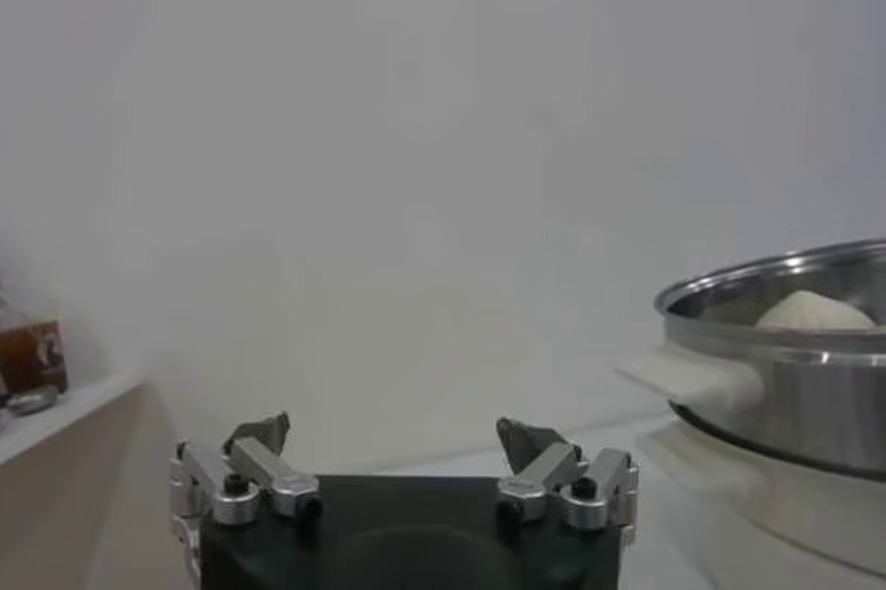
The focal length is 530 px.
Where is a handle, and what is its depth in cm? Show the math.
Pixel: (690, 377)
Opposite edges: (628, 362), (760, 396)
Size in the image = √((760 - 628)² + (396 - 362)²) = 136 px
Actual size ≈ 8.2 cm
Distance = focal length × actual size / size in the image = 530 × 8.2 / 136 = 32.0 cm
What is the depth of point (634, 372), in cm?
35.0
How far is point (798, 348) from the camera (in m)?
0.270
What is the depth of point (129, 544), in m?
0.788
